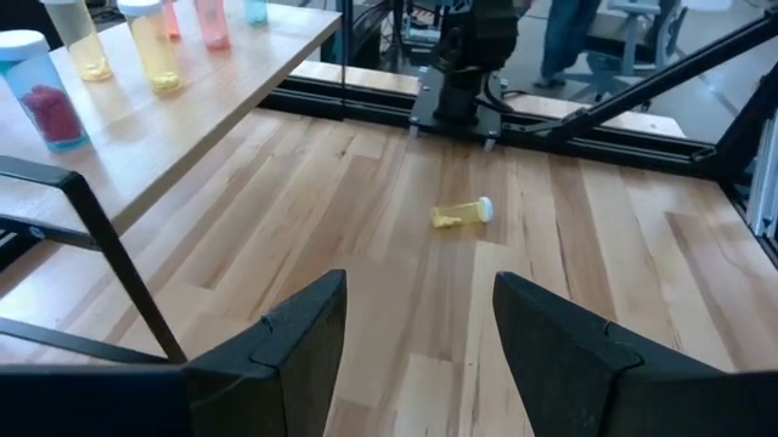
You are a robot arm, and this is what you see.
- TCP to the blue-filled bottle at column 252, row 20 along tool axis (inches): 14.4
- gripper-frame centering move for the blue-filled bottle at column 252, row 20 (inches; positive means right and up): [-6.3, 4.5]
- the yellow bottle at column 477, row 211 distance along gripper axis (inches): 11.8
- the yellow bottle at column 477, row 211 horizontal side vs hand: right
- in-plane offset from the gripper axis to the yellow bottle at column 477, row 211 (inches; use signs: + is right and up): [3.1, -3.0]
